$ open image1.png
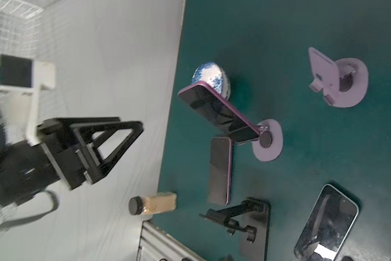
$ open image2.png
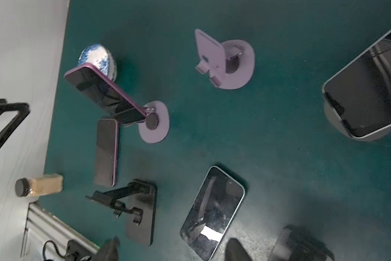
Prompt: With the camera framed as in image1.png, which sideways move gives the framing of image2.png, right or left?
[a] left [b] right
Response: b

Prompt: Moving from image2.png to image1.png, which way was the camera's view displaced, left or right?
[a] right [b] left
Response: b

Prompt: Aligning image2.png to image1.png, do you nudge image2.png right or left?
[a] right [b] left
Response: a

